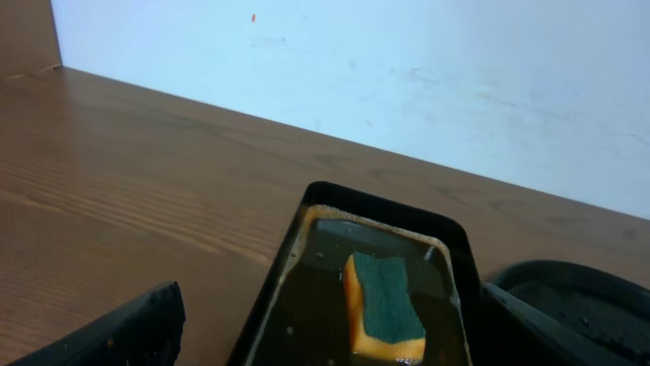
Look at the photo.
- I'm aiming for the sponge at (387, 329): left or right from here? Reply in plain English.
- In this image, the sponge at (387, 329) sits on the gripper's right.
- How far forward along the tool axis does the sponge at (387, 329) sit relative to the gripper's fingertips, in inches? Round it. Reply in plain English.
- In the gripper's forward direction, the gap from the tips to the sponge at (387, 329) measures 4 in.
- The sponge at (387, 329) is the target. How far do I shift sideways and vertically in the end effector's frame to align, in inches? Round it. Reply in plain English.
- To center the sponge at (387, 329) on the tool axis, the gripper moves 2 in right and 5 in down.
